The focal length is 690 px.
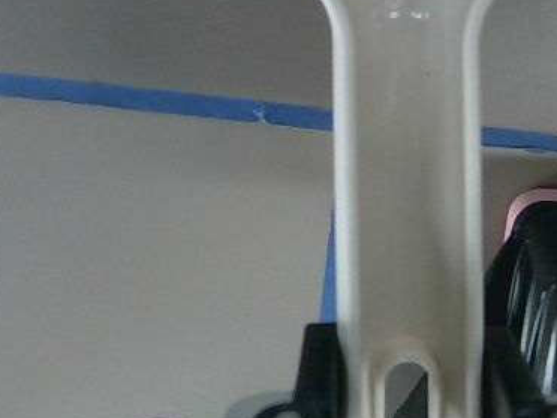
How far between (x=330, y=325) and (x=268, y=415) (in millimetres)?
41

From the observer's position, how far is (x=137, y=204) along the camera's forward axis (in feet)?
1.01

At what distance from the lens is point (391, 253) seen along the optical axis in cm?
14.7

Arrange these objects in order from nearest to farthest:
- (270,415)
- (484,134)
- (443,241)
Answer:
1. (270,415)
2. (443,241)
3. (484,134)

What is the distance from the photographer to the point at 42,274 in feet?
1.06

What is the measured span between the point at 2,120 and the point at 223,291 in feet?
0.38

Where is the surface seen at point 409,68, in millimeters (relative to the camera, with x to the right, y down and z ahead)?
(28, -30, 145)

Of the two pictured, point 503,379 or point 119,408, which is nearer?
point 503,379

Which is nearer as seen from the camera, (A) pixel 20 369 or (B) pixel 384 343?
(B) pixel 384 343

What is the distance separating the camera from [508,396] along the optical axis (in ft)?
0.40

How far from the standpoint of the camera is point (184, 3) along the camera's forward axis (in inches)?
11.00

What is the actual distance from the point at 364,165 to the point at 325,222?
0.16 m

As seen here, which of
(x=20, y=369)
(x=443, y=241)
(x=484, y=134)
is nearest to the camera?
(x=443, y=241)

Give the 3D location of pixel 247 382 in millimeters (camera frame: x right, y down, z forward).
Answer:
(-14, 83, 334)

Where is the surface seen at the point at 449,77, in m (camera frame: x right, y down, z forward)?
(0.036, -0.028, 0.144)

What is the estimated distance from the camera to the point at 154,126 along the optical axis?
0.973ft

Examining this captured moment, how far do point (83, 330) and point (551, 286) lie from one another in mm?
209

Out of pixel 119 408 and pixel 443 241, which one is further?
pixel 119 408

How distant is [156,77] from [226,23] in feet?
0.12

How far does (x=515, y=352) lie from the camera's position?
135 mm

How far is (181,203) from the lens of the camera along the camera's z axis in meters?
0.31

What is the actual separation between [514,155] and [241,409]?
21.1 centimetres

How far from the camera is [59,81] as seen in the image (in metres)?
0.29
